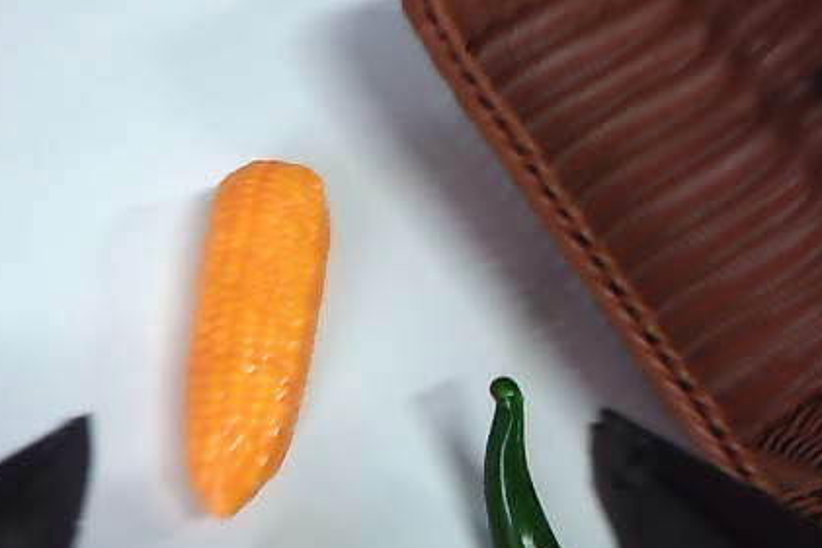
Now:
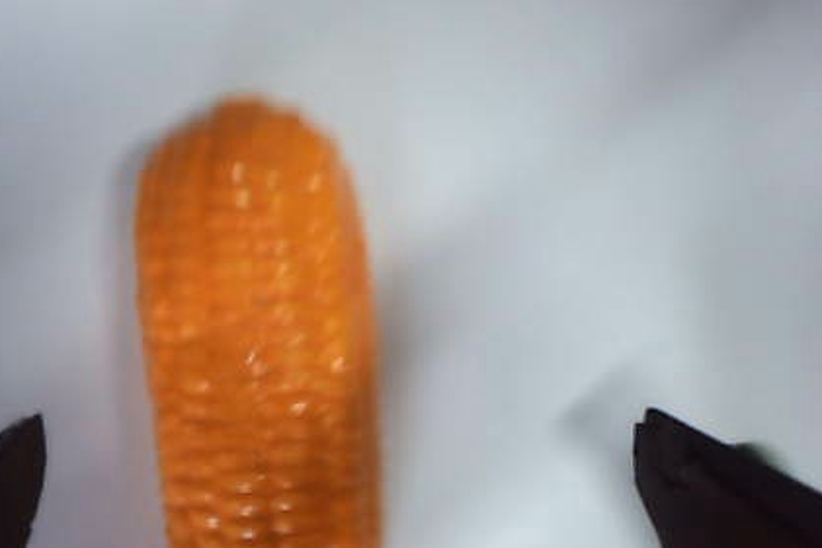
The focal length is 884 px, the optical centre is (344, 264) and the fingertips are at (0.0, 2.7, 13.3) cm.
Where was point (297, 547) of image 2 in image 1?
[268, 355]
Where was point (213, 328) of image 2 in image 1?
[249, 243]
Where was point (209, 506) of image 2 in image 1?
[224, 327]
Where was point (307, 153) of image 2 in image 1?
[312, 183]
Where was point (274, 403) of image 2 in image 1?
[272, 283]
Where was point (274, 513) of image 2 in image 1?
[259, 335]
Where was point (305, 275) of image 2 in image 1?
[302, 233]
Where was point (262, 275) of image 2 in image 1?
[281, 225]
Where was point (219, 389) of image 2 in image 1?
[245, 272]
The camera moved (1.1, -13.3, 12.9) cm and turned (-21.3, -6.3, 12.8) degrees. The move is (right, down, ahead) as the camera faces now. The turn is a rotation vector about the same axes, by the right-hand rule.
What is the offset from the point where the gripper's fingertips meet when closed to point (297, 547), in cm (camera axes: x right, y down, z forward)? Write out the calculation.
Match in image 1: (268, 355)
Lens distortion: small
Corrected for the turn = (268, 355) rotated by (21.3, 6.3, -12.8) degrees = (350, 27)
Shift in y = 27 - 547 = -520 px
Pixels from centre = 27 - 264 = -237 px
Depth = (focal length · move down - pixels from centre · move ahead) / shift = (884 · (-13.3) - (-237) · 12.9) / (-520) = (-11757.2 - (-3057.3)) / (-520) = -8699.9 / (-520) = 16.7 cm
Right of the camera = (x - centre x) · depth / focal length = (297 - 344) · 16.7 / 884 = -0.9 cm
Down from the camera = (y - centre y) · depth / focal length = (547 - 264) · 16.7 / 884 = 5.3 cm
Offset = (right, down, depth) - fingertips = (-0.9, 5.3, 16.7) - (0.0, 2.7, 13.3) = (-0.9, 2.6, 3.4) cm
Is that point where the fingertips would close? no
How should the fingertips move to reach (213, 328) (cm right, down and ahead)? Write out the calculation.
Match in image 1: (249, 243)
Lens distortion: small
Corrected for the turn = (249, 243) rotated by (21.3, 6.3, -12.8) degrees = (302, -88)
Shift in y = -88 - 328 = -416 px
Pixels from centre = -88 - 264 = -352 px
Depth = (focal length · move down - pixels from centre · move ahead) / shift = (884 · (-13.3) - (-352) · 12.9) / (-416) = (-11757.2 - (-4540.8)) / (-416) = -7216.4 / (-416) = 17.3 cm
Right of the camera = (x - centre x) · depth / focal length = (213 - 344) · 17.3 / 884 = -2.6 cm
Down from the camera = (y - centre y) · depth / focal length = (328 - 264) · 17.3 / 884 = 1.3 cm
Offset = (right, down, depth) - fingertips = (-2.6, 1.3, 17.3) - (0.0, 2.7, 13.3) = (-2.6, -1.4, 4.0) cm
Is that point where the fingertips would close? no
